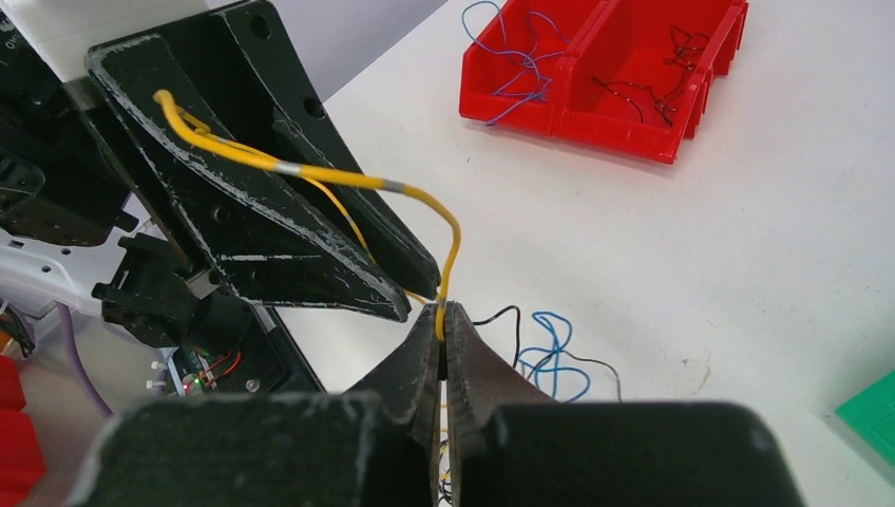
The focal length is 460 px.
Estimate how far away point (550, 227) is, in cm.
44.1
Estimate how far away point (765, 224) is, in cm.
37.3
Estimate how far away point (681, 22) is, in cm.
46.0
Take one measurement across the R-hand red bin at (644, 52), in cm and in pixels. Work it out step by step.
Actual size ≈ 24.8 cm
Edge pixels: (461, 81), (712, 81)
Apparent size = 712 − 461 = 251 px
